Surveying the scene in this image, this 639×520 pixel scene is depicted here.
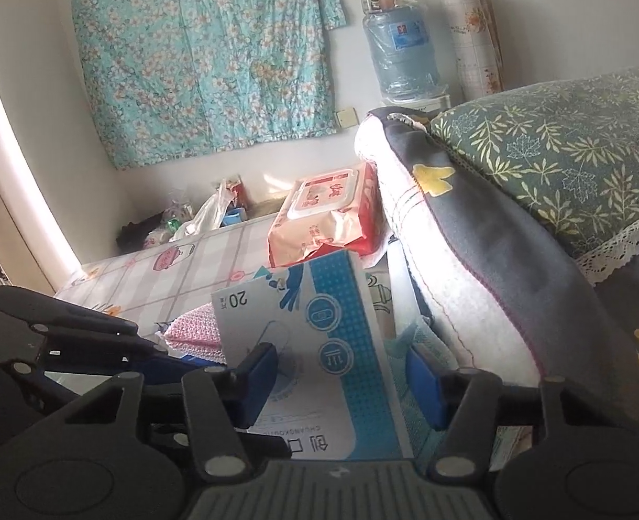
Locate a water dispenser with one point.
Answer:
(403,55)

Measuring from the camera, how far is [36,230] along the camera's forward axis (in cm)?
146.5

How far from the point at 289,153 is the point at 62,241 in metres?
1.17

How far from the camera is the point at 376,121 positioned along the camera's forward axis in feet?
1.51

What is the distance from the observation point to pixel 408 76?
1415 millimetres

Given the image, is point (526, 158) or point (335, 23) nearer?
point (526, 158)

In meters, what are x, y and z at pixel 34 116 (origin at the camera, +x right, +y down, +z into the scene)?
(-1.301, -0.641, 1.344)

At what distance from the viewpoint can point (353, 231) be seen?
1.269 feet

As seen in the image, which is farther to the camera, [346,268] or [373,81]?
[373,81]

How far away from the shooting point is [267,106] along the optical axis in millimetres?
1738

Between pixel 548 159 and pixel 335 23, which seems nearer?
pixel 548 159

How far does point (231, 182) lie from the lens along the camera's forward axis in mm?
1963

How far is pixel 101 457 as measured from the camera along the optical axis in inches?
2.11

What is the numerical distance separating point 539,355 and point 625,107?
358 millimetres

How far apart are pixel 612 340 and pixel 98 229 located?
6.634 ft

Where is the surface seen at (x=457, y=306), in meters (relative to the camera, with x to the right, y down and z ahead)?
(0.079, 0.027, 0.215)

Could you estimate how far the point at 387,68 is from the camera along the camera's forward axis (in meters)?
1.44

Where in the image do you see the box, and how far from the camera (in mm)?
(334, 338), 139 mm

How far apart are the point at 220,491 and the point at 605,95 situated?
506mm
